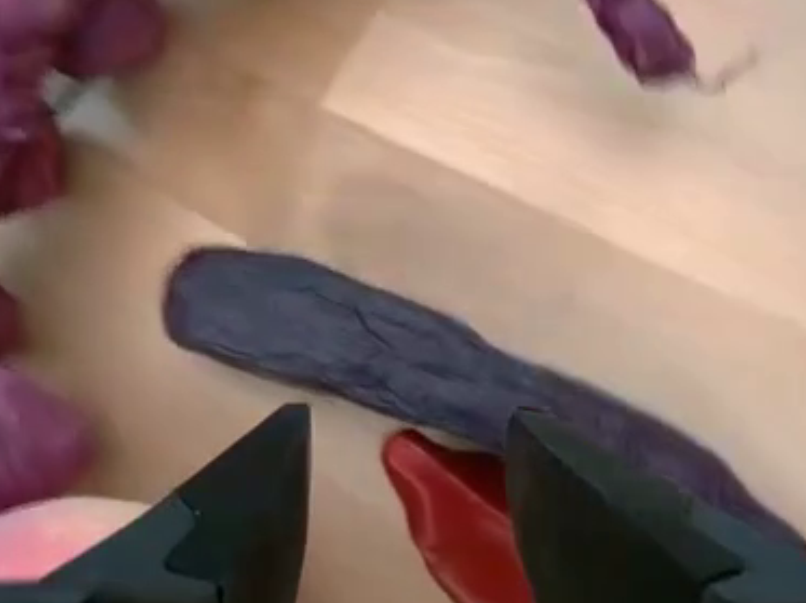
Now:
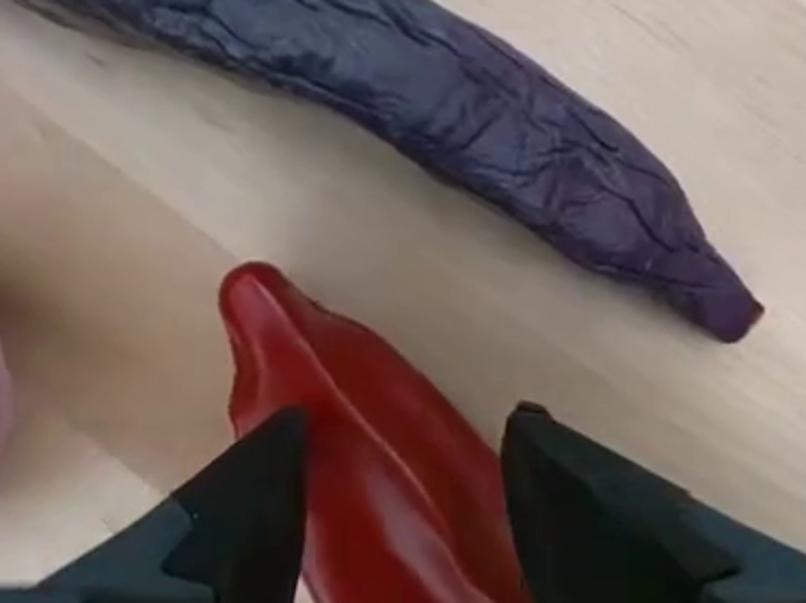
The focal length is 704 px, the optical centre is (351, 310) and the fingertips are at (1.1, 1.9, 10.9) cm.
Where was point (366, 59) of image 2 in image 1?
[485, 406]
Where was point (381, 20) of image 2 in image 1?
[492, 383]
